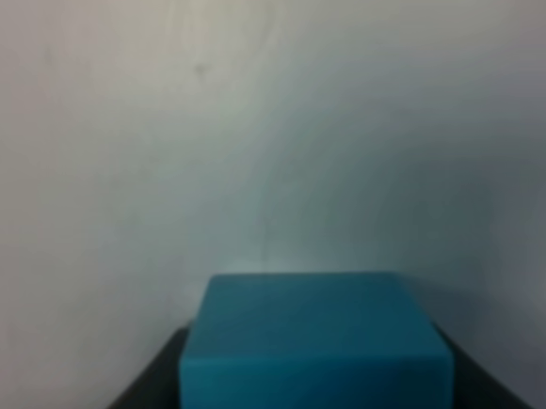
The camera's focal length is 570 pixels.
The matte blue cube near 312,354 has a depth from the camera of 0.092 metres.
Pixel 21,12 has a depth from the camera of 0.111 metres.
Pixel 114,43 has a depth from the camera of 0.113 metres.
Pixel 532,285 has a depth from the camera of 0.122 metres.
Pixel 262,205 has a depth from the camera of 0.119 metres.
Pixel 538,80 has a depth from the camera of 0.114 metres.
